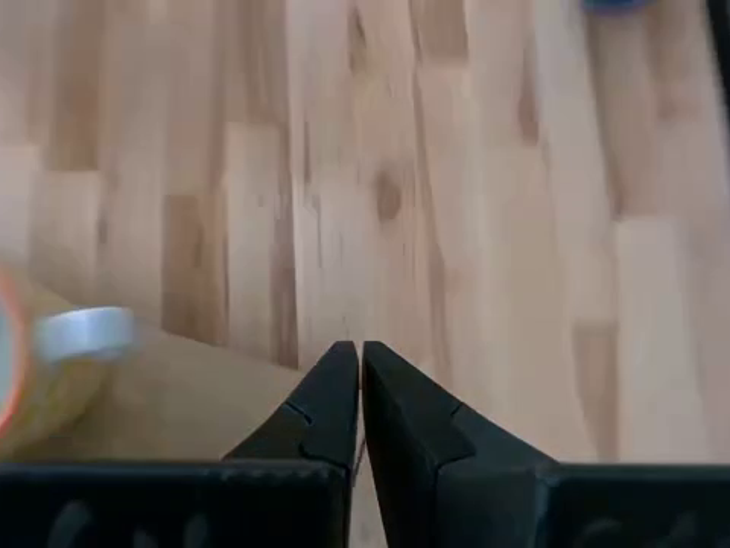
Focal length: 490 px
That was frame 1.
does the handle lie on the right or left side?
Left
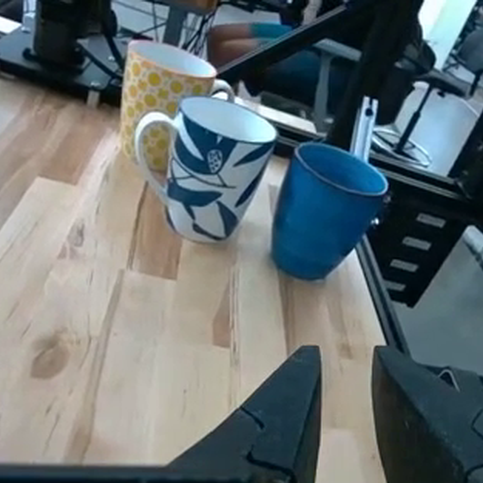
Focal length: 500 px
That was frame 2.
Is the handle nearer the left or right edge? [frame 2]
Left
